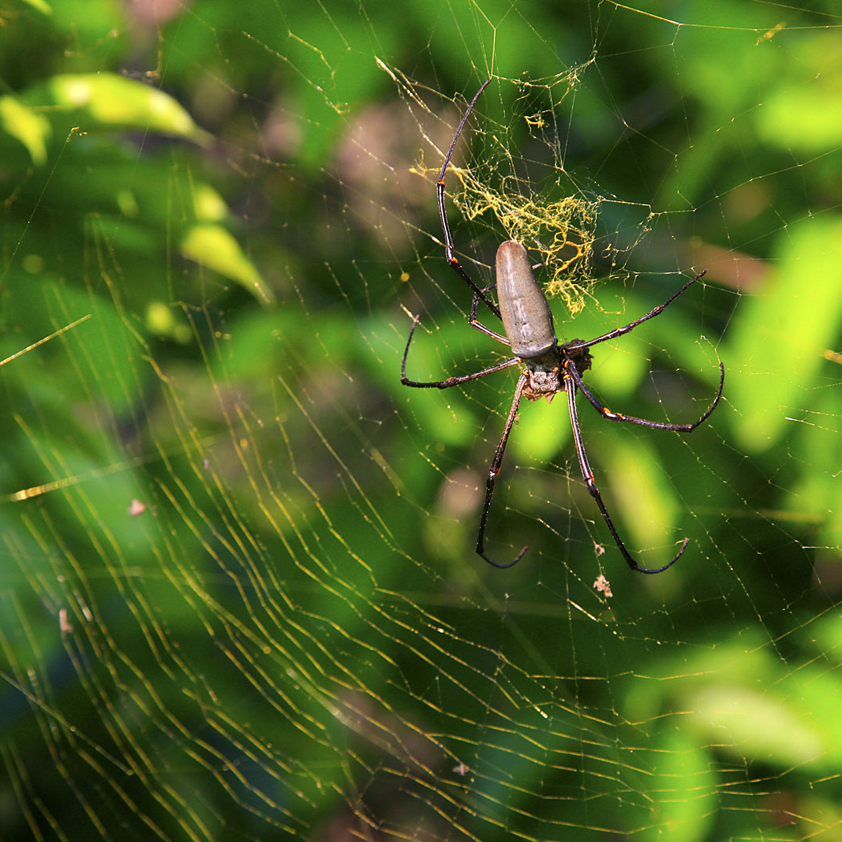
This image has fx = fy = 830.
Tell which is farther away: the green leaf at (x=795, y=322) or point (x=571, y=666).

That would be point (x=571, y=666).

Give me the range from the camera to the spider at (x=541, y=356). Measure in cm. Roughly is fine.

24 centimeters.

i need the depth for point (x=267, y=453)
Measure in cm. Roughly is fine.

It's roughly 32 centimeters from the lens.

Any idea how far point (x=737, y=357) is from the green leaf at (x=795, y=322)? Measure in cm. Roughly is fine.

That's roughly 2 centimeters.

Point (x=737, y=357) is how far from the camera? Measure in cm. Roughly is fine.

24 centimeters, roughly.

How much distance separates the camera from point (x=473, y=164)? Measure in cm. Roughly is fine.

I'd estimate 24 centimeters.

